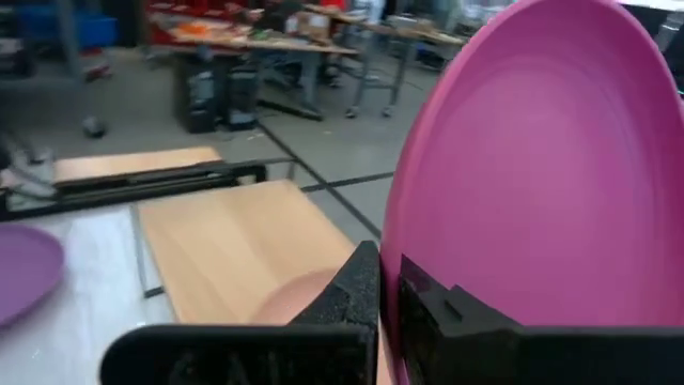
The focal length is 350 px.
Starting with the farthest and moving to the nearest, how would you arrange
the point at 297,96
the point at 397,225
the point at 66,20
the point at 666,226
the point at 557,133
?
the point at 297,96, the point at 66,20, the point at 666,226, the point at 557,133, the point at 397,225

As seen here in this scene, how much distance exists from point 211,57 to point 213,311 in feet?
9.329

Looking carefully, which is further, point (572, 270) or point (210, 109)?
point (210, 109)

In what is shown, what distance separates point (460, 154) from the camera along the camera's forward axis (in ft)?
0.414

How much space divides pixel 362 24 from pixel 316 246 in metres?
3.202

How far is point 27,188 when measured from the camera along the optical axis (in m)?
0.521

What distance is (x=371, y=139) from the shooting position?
3336 millimetres

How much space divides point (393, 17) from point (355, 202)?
2.094m

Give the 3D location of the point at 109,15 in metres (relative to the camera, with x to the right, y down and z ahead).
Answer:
(-2.268, -1.731, 3.314)

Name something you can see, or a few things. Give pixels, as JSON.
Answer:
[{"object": "pink plates", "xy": [302, 296]}]

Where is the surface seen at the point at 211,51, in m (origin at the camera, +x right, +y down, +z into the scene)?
(-1.042, -1.119, 2.703)

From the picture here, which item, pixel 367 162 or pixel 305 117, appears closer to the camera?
pixel 367 162

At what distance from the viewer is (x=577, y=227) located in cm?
15.6

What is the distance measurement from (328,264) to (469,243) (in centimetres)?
23.4

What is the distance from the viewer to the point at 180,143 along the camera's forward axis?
8.146ft

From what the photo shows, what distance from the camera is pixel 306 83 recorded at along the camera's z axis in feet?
11.702

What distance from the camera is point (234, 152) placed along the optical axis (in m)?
2.560

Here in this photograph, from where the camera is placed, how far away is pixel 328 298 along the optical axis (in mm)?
68
